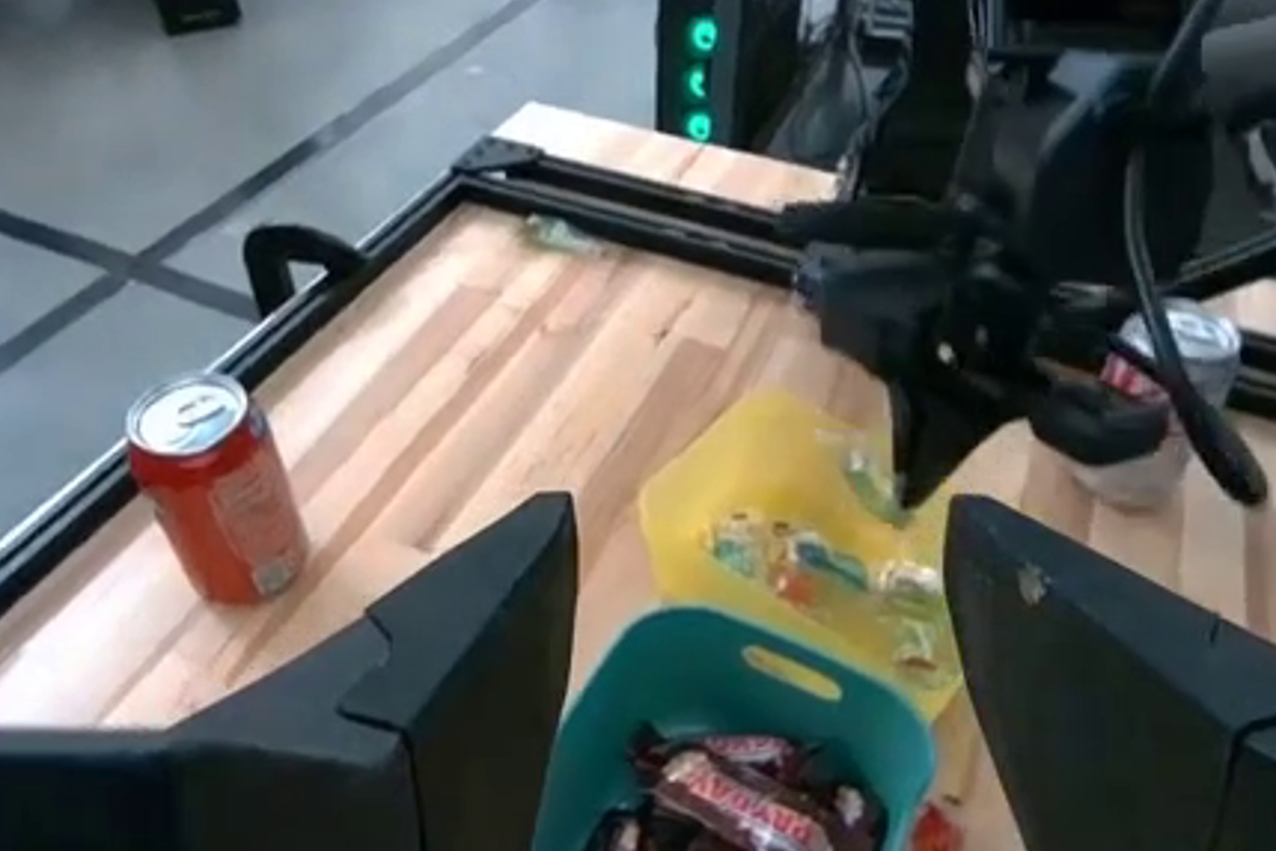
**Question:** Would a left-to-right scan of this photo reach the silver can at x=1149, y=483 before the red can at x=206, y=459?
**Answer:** No

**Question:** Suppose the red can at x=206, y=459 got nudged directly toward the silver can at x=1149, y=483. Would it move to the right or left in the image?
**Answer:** Right

